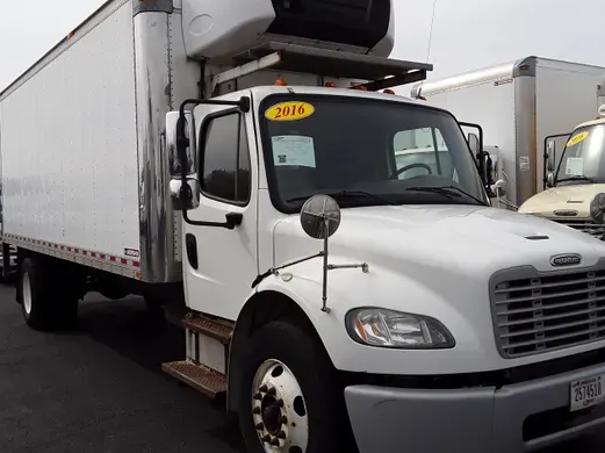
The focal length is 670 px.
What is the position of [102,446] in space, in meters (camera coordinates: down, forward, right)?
(1.55, 4.64, -1.40)

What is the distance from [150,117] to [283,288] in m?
2.25

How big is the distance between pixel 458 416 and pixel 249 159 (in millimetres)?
2083

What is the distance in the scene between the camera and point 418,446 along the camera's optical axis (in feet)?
10.1

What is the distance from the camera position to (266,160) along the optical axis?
4.18m

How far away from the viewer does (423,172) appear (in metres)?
4.53

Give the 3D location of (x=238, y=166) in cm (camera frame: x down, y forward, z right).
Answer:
(-39, 439, -42)

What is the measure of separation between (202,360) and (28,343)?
415 cm

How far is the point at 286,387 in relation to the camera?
3.57 m

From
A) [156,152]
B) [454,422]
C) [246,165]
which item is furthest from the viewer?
[156,152]

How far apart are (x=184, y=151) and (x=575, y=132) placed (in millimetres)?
6122

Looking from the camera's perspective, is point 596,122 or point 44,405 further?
point 596,122

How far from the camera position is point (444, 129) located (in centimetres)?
494

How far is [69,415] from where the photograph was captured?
534cm

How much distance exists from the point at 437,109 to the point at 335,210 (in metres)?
2.08

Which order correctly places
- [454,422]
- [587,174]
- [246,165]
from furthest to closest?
[587,174], [246,165], [454,422]

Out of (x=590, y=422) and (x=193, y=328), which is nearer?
(x=590, y=422)

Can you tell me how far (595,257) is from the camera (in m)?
3.62

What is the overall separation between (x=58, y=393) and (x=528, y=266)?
4.49 metres

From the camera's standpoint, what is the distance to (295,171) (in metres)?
4.21

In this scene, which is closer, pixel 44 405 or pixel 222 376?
pixel 222 376

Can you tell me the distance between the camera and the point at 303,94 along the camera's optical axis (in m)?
4.44

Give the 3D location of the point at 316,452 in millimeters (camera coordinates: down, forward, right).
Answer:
(1123, 3308, 69)
